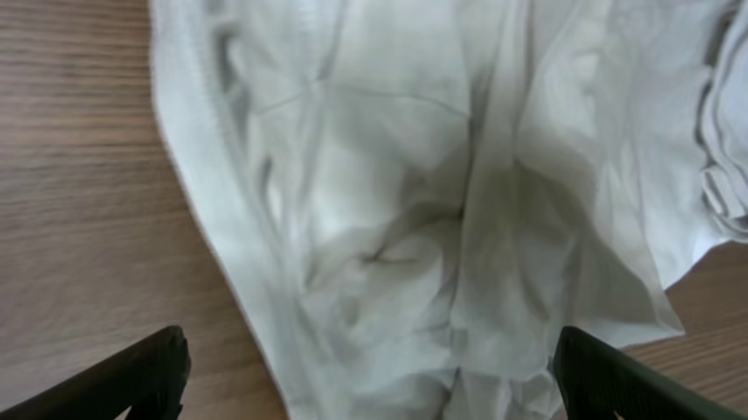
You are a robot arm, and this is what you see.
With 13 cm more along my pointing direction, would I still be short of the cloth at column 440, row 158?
no

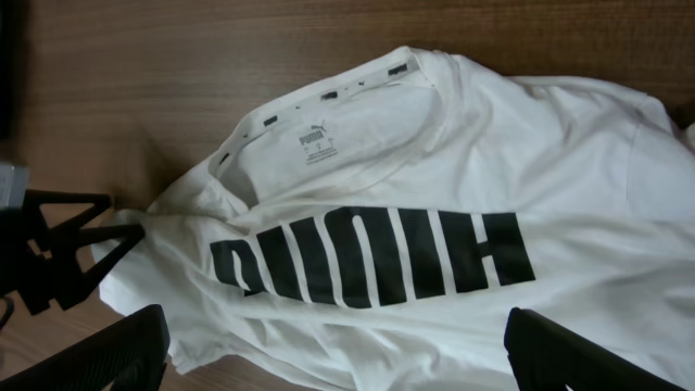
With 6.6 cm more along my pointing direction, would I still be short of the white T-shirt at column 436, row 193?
yes

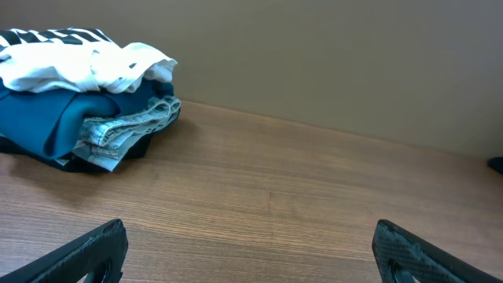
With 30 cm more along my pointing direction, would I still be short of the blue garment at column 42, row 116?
no

